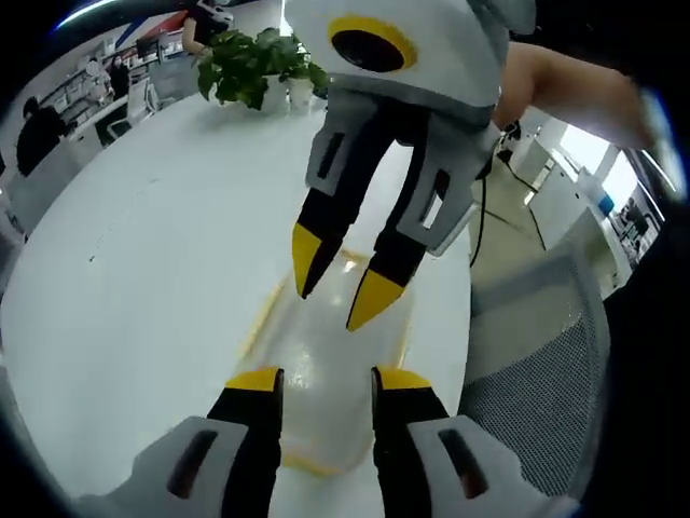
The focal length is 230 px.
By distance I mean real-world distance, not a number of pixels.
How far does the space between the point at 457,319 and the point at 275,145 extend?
47.6 cm

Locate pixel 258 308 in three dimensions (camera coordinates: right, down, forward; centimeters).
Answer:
(-8.9, 5.1, 23.9)

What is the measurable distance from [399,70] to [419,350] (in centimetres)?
25.3

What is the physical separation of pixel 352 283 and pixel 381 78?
22.6 centimetres

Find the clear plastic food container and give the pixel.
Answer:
(323, 378)

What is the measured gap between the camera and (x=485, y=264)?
55.03 inches

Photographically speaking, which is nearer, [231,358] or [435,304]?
[231,358]

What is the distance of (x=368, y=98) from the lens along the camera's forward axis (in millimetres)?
94

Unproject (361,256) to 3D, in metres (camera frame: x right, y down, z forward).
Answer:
(0.030, -0.007, 0.297)

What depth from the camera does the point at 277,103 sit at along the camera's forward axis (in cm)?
51.8

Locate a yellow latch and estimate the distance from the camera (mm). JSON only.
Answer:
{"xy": [262, 313], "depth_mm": 237}

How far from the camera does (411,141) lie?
0.378 ft

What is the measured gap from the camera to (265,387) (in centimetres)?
8.4

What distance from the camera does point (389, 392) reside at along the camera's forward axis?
0.08 metres

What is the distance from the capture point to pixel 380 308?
12.0cm

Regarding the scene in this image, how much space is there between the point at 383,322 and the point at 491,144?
21.3 centimetres

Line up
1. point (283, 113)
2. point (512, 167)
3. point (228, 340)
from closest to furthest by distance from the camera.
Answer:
point (228, 340)
point (283, 113)
point (512, 167)

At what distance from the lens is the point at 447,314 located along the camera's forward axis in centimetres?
26.4

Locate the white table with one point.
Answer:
(140, 291)

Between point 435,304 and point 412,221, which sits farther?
point 435,304
